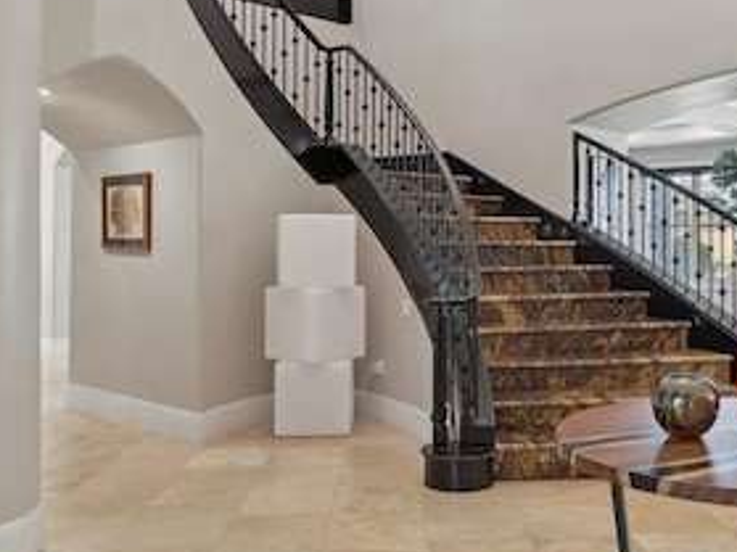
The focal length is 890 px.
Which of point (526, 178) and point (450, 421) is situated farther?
point (526, 178)

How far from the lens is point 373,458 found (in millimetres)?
5759

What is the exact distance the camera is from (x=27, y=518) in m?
4.17

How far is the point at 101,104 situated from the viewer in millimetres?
6498

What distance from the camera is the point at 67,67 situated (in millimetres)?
5491

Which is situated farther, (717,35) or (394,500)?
(717,35)

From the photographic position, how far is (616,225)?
285 inches

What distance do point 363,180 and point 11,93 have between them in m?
2.59

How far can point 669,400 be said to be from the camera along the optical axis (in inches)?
95.9

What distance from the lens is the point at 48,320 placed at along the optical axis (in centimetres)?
1246

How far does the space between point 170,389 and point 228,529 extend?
2.38 meters

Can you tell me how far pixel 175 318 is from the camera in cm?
665

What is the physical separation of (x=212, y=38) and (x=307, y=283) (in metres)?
1.83

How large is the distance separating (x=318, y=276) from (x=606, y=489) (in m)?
2.49

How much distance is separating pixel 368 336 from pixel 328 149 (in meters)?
1.63

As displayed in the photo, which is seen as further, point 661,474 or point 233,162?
point 233,162

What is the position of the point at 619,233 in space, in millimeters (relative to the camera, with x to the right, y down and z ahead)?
(2129, -357, 7266)

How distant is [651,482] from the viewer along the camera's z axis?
209cm

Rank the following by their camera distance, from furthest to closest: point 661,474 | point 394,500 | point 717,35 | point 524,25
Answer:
point 524,25 > point 717,35 > point 394,500 > point 661,474

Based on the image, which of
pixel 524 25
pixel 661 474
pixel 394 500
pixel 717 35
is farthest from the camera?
pixel 524 25

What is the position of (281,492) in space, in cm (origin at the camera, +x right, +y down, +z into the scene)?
(-46, 119, 507)

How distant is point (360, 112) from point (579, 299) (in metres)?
2.83

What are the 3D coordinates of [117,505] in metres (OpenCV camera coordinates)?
(-1.29, 1.20, 4.95)
